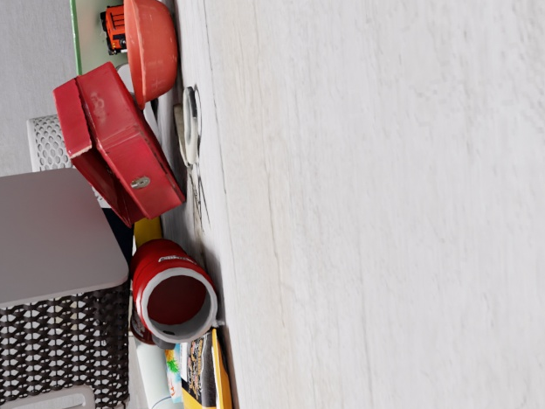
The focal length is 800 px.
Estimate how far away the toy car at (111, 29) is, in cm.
115.1
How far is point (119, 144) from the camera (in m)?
0.890
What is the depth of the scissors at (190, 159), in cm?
84.6
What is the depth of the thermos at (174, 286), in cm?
90.1
